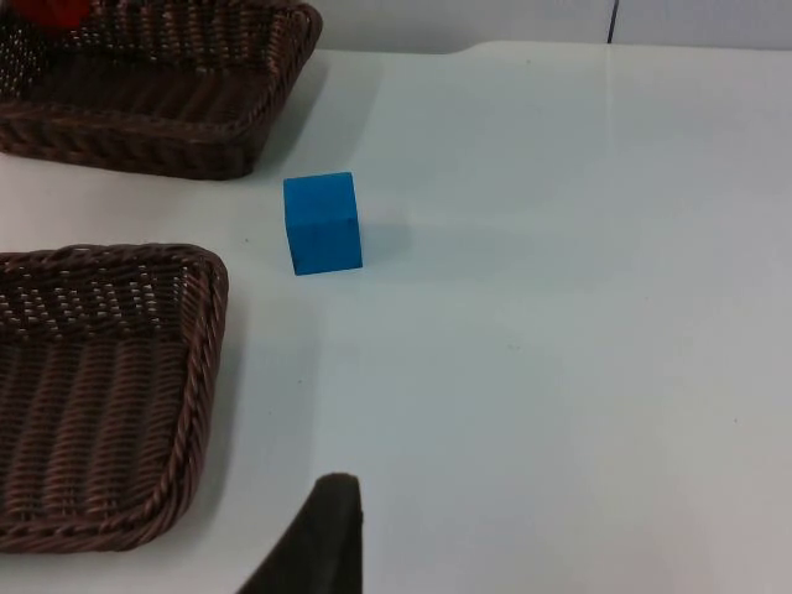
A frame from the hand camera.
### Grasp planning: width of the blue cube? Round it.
5 centimeters.

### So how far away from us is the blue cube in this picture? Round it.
50 centimeters.

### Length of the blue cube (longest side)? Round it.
7 centimeters.

